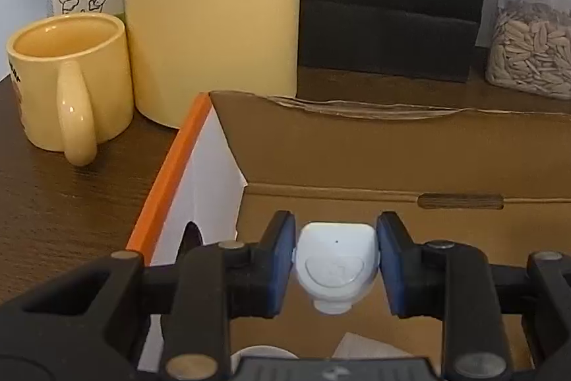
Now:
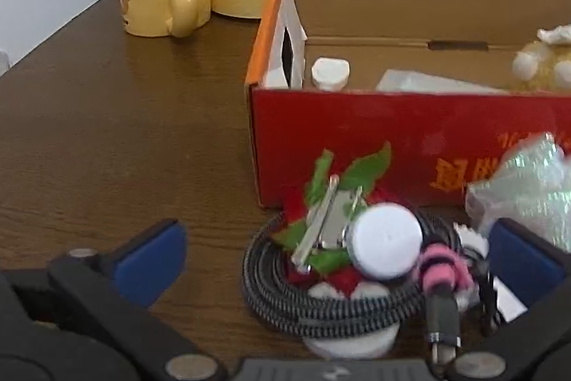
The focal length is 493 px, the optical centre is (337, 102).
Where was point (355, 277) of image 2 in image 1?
out of view
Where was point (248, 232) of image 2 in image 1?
out of view
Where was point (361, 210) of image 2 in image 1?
out of view
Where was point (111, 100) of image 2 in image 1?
out of view
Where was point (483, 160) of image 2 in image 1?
out of view
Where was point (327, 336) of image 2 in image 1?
out of view
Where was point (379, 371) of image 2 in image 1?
on the gripper
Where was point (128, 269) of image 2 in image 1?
on the gripper
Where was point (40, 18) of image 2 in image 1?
out of view
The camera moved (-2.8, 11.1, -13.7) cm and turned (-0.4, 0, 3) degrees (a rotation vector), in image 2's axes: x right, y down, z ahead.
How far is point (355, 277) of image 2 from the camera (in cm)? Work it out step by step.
Match in image 1: out of view, so can't triangulate
Depth by eye ≈ 19.0 cm
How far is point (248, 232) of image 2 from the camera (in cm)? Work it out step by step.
Match in image 1: out of view, so can't triangulate
Depth by eye ≈ 23.8 cm
